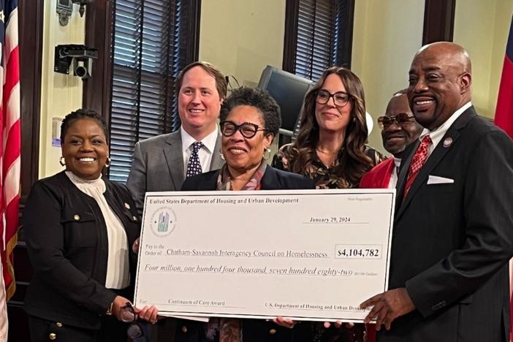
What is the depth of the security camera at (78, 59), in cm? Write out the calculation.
Edges: (54, 58), (97, 58)
True size ≈ 25.8 cm
Size in the image = 97 − 54 = 43 px
Focal length ≈ 720 px
Distance = focal length × true size / size in the image = 720 × 25.8 / 43 = 432.0 cm
